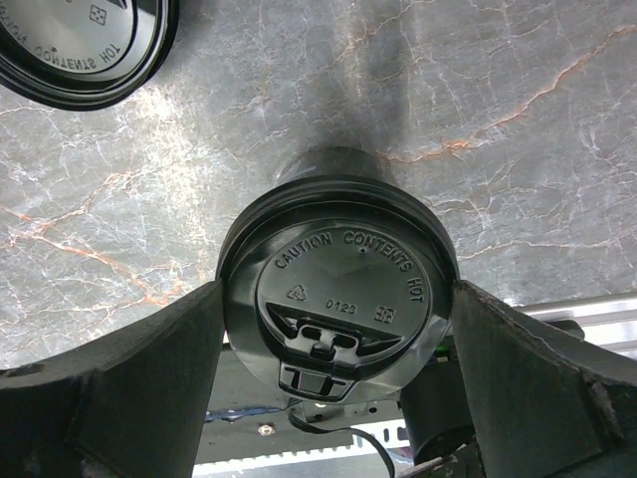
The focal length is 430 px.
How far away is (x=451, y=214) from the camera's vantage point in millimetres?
246

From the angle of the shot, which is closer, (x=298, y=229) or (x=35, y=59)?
(x=298, y=229)

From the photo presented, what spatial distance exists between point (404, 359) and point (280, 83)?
0.463 feet

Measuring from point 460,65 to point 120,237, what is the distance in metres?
0.205

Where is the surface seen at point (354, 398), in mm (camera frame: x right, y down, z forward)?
(14, 60, 162)

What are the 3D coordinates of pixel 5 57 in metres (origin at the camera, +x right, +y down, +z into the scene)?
(-0.130, -0.075, 0.185)

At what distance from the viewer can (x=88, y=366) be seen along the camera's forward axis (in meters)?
0.078

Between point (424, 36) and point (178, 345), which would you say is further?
point (424, 36)

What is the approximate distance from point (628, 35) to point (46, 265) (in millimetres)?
336

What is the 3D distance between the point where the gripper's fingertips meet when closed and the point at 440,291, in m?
0.035

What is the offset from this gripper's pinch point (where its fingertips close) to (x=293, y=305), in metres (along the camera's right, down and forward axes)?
(-0.015, 0.005, -0.001)

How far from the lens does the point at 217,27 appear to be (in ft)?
0.652

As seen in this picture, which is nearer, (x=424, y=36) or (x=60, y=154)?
(x=424, y=36)

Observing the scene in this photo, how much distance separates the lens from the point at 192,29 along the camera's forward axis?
19.9cm

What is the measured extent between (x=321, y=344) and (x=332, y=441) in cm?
22.3

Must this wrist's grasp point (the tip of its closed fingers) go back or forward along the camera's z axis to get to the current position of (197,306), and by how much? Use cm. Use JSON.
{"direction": "back", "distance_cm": 2.9}

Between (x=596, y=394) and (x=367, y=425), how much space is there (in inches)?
11.63

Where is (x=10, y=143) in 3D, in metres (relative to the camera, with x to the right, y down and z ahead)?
(-0.155, -0.048, 0.224)

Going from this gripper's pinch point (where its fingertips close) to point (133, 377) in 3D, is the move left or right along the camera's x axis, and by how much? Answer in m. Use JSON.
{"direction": "left", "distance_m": 0.042}

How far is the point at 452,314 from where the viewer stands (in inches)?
5.63

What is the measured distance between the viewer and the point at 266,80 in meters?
0.210

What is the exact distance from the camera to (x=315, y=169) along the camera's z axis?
22.6 centimetres

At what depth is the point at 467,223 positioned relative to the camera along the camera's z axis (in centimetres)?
24.9

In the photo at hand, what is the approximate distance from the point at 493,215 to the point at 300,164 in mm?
116

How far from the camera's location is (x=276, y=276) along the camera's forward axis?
0.470 ft

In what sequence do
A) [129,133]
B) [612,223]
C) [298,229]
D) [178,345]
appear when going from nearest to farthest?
[178,345] < [298,229] < [129,133] < [612,223]

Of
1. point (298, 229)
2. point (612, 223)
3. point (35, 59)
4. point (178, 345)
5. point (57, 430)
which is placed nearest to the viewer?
point (57, 430)
